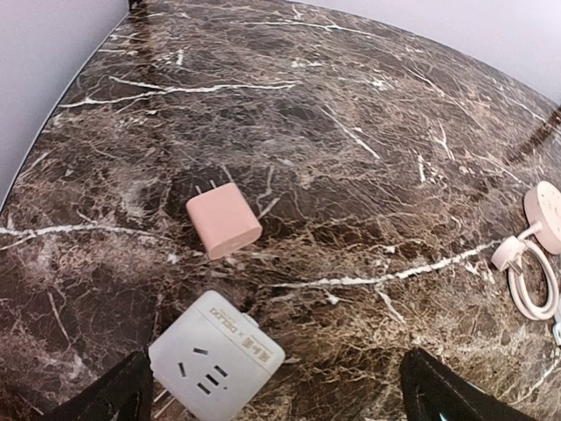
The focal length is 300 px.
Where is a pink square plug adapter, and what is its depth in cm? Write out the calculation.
Position in the image: (226, 224)
Endpoints: (210, 190), (238, 248)
Span in pixels = √((238 - 210)² + (248 - 190)²) = 64 px
Real span ≈ 4.8 cm
Depth = focal length · real span / span in pixels = 300 · 4.8 / 64 = 22.5 cm
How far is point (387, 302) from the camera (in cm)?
22.3
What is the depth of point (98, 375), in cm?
16.5
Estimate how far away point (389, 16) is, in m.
0.506
